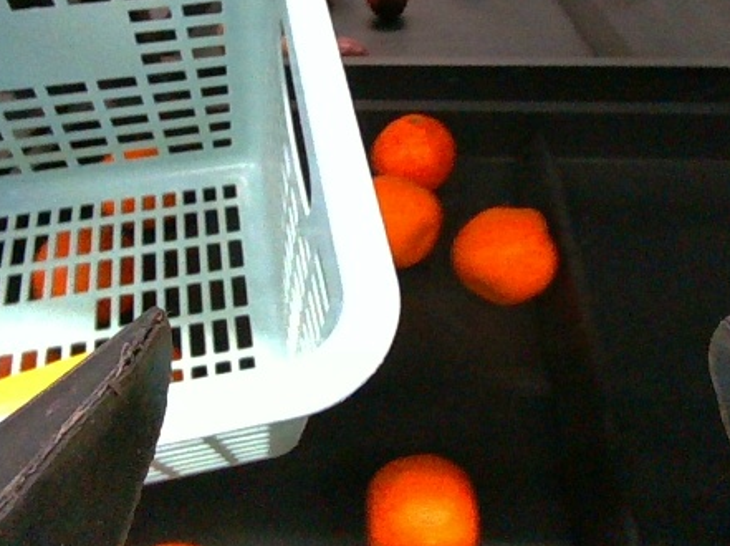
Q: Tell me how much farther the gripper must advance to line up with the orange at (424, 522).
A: 0.161 metres
